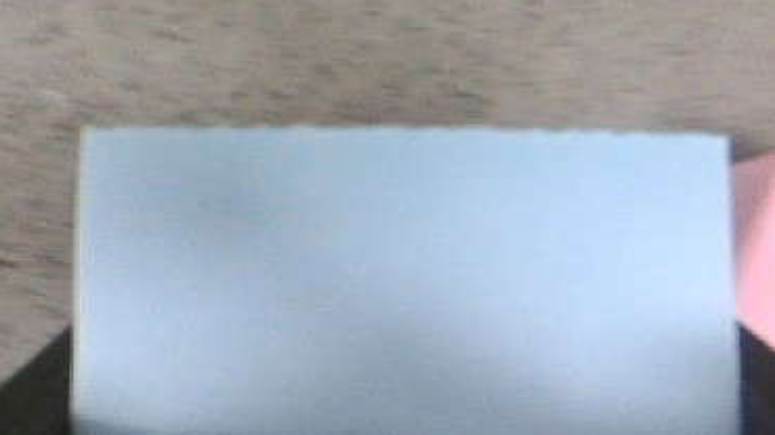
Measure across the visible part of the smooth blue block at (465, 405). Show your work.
True size ≈ 6.0 cm
Opposite edges: (74, 405), (738, 405)
Size in pixels = 738 − 74 = 664 px
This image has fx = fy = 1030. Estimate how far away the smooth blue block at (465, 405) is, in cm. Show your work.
Depth = focal length × true size ÷ size in pixels = 1030 × 6.0 ÷ 664 = 9.3 cm
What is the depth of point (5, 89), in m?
0.273
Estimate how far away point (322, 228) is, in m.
0.094
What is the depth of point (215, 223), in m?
0.094
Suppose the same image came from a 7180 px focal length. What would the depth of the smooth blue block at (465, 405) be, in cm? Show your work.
Depth = focal length × true size ÷ size in pixels = 7180 × 6.0 ÷ 664 = 64.9 cm
